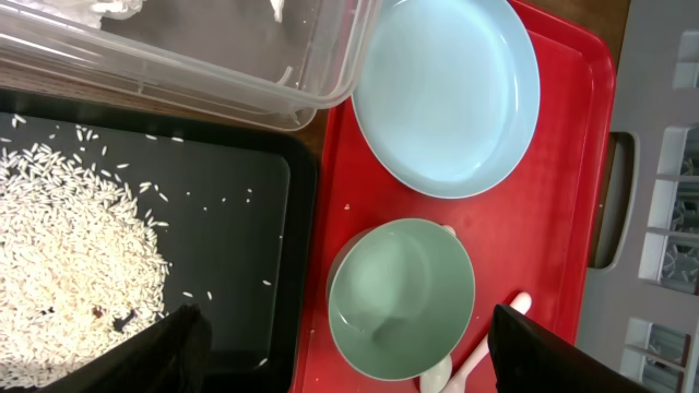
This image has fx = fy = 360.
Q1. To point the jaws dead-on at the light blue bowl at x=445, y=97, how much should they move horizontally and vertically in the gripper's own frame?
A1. 0.083 m to the right, 0.015 m up

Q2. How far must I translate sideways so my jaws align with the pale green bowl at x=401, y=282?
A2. 0.044 m to the right

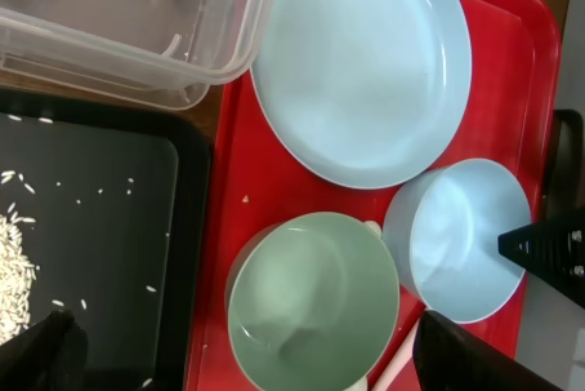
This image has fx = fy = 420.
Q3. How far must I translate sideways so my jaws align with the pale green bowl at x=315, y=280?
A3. 0.047 m to the right

